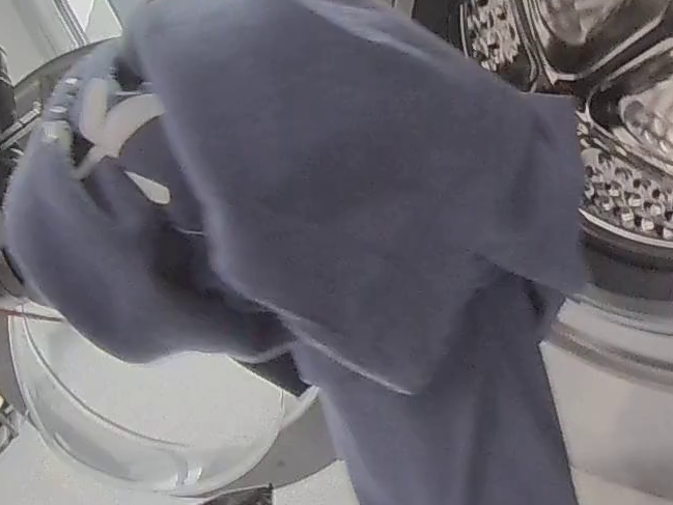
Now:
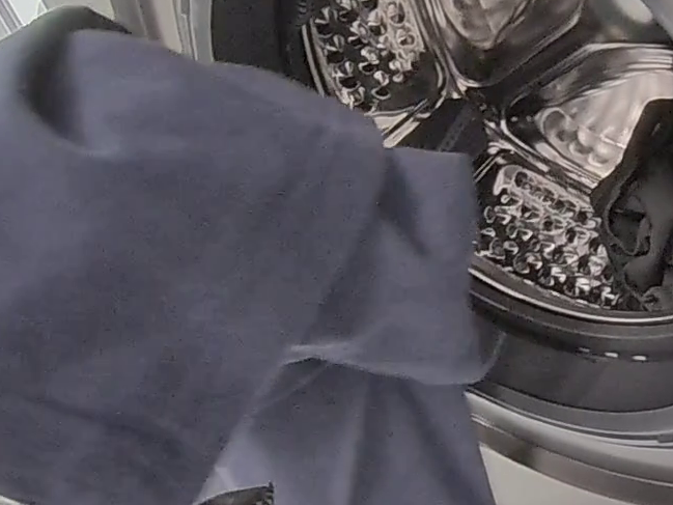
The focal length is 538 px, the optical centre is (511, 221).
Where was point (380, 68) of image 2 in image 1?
[485, 58]
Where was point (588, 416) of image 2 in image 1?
out of view
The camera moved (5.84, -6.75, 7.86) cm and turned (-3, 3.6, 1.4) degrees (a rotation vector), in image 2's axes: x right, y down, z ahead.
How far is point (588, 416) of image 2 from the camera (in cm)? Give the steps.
Same point in image 1: out of view, so can't triangulate
Estimated depth ≈ 29.7 cm
